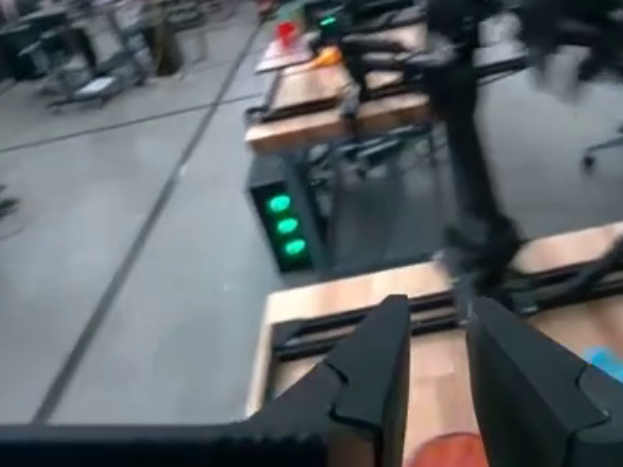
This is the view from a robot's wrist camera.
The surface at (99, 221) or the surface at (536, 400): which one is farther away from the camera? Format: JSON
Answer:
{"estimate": "surface at (99, 221)"}
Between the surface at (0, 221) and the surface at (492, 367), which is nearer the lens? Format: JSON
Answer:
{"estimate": "surface at (492, 367)"}
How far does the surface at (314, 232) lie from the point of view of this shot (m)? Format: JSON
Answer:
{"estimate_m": 2.4}
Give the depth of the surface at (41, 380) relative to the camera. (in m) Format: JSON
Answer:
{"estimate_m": 2.5}
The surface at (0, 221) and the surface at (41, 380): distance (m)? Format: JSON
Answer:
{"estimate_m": 2.2}
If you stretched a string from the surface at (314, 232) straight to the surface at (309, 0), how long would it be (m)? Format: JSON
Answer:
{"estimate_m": 1.0}
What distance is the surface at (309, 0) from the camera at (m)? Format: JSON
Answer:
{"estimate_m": 2.2}
